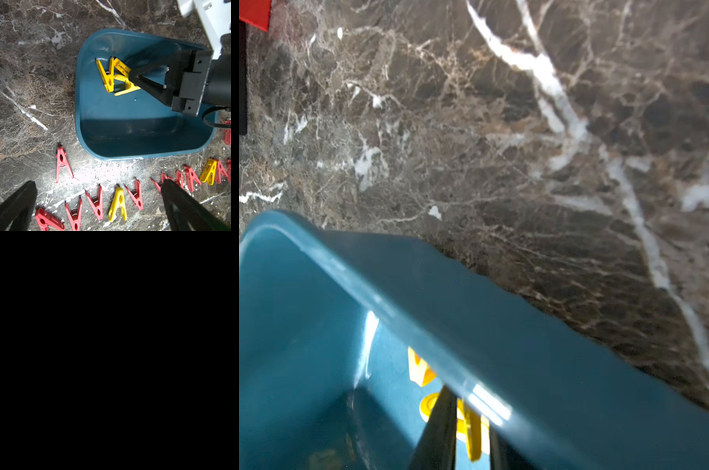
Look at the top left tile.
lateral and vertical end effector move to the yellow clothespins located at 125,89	Right 5.2 centimetres; up 1.4 centimetres.
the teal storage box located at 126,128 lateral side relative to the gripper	Right.
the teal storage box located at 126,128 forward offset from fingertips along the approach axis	14.7 centimetres.
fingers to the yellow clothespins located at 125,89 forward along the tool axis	17.3 centimetres.
